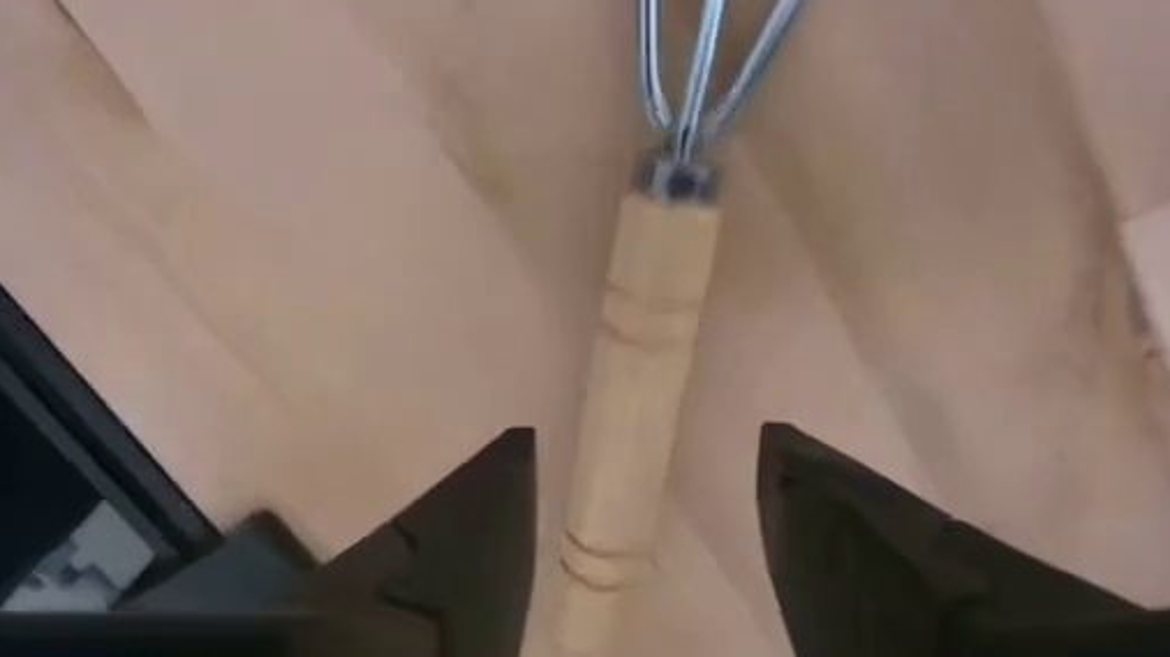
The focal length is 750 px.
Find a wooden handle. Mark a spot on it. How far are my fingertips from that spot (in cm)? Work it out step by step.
Where the fingertips would meet: pixel (654, 457), depth: about 10.9 cm
Wooden handle: pixel (667, 230), depth: about 12.1 cm
Forward = object depth - fingertip depth = 12.1 - 10.9 = 1.2 cm
Right of the fingertips: about 0.3 cm
Down from the fingertips: about -3.4 cm
Straight-line distance = sqrt(forward^2 + right^2 + down^2) = sqrt(1.2^2 + 0.3^2 + (-3.4)^2) = 3.6 cm
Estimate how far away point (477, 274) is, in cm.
14.6
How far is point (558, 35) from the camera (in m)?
0.126
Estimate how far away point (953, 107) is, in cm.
12.1
